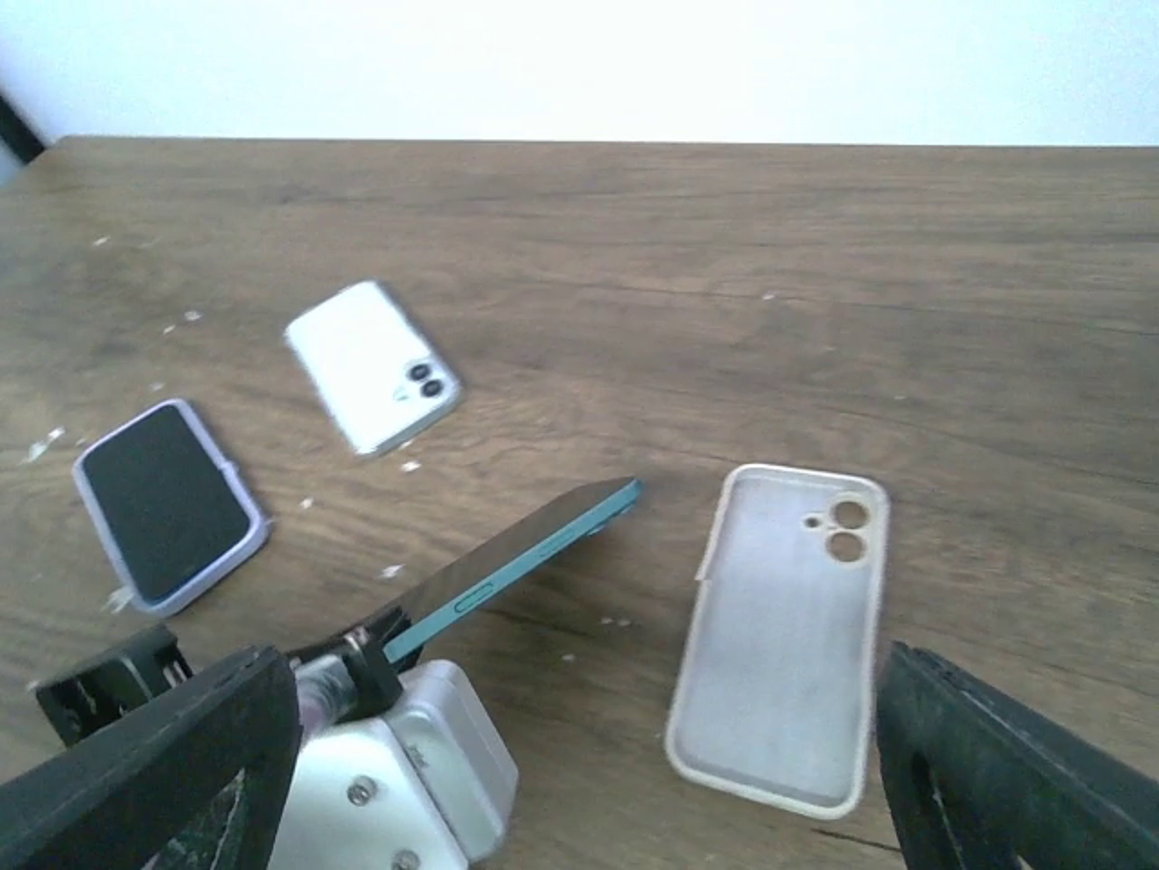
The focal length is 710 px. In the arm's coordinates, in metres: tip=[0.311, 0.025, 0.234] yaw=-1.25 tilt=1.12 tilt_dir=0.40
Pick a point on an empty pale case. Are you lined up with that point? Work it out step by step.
Empty pale case: pixel (779, 635)
Going straight down, the gripper lands: below the image
Gap right in the image ≈ 0.052 m
Gap up in the image ≈ 0.093 m
Image right, in the arm's axes = (cos(yaw), sin(yaw)) = (cos(-1.25), sin(-1.25)) = (0.315, -0.949)
Image up, in the arm's axes = (-sin(yaw), cos(yaw)) = (0.949, 0.315)
Move = gap right × image right + gap up × image up = 0.052 × (0.315, -0.949) + 0.093 × (0.949, 0.315) = (0.105, -0.020) m
New position = tip + move = (0.311, 0.025) + (0.105, -0.020) = (0.416, 0.005) m
Length of the move = √(0.105² + (-0.020)²) = 0.107 m
Lined up (within 0.02 m)? 0.107 ≥ 0.02, so no
